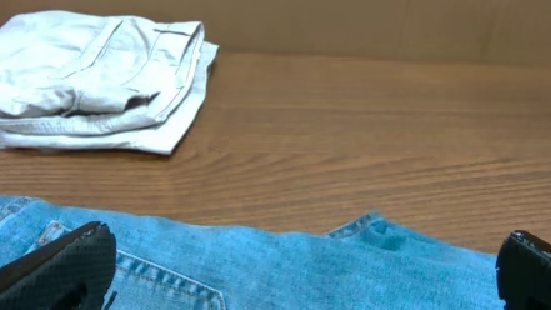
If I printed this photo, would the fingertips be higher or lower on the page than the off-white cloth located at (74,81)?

lower

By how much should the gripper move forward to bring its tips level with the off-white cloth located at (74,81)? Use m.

0.308 metres

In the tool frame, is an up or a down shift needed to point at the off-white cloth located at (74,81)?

down

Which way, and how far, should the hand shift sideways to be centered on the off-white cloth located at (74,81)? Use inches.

9.5 inches to the left

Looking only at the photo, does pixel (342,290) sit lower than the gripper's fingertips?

yes

